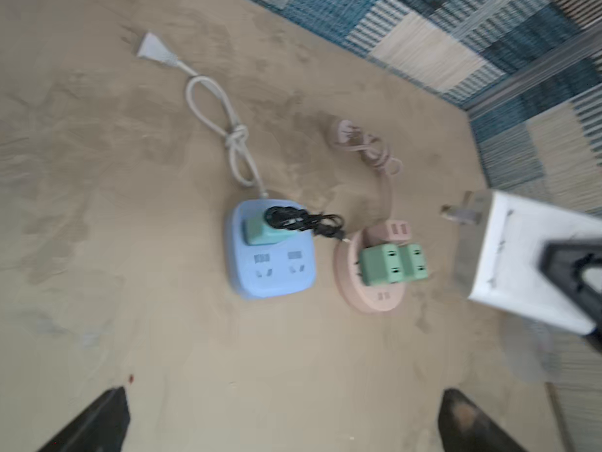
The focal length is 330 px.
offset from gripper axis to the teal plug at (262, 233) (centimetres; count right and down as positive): [-1.8, 9.4]
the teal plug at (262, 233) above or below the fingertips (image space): above
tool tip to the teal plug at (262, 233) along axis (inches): 7.7
